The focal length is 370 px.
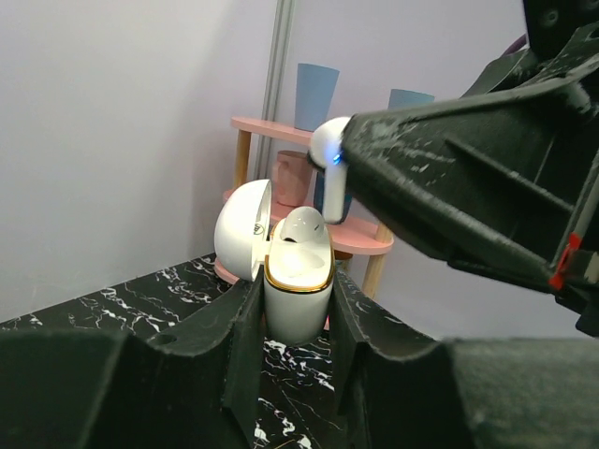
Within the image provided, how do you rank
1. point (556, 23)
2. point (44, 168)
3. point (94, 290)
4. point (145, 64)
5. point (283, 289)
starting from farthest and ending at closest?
1. point (94, 290)
2. point (145, 64)
3. point (44, 168)
4. point (556, 23)
5. point (283, 289)

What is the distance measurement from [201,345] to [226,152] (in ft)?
2.84

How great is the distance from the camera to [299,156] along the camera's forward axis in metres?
0.77

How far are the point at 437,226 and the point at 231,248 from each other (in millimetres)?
63

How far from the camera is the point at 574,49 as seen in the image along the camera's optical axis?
0.13m

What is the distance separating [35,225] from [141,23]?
0.38m

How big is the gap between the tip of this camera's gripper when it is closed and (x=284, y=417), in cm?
44.2

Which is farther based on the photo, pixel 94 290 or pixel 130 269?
pixel 130 269

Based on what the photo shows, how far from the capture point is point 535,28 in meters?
0.17

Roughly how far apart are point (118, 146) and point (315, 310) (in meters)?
0.66

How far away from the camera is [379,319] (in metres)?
0.09

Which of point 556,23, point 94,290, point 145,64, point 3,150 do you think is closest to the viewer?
point 556,23

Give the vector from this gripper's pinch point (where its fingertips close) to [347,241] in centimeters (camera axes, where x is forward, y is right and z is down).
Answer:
(51.9, 8.7, 0.6)

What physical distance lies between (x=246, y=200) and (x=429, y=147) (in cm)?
5.9

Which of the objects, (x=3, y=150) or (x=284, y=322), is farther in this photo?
(x=3, y=150)

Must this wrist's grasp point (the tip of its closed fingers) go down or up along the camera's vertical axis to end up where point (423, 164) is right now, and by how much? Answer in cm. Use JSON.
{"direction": "up", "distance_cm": 3.8}

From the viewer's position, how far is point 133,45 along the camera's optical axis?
0.62m

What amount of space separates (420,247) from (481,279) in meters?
0.71

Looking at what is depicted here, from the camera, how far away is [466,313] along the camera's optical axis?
80.0cm

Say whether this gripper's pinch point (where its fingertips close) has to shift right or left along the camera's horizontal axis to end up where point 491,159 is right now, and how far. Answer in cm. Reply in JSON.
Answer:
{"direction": "right", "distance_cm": 6.4}

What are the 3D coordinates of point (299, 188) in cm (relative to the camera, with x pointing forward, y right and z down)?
(78.9, -0.2, -8.5)

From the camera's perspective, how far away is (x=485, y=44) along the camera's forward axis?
686 millimetres

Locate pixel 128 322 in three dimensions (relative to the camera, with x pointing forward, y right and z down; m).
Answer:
(0.649, -0.308, 0.169)

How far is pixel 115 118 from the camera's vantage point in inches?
25.00

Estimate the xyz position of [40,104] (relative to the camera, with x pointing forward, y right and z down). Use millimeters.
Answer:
(535, -386, -184)

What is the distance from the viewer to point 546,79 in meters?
0.12

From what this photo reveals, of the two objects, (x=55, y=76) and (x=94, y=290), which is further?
(x=94, y=290)
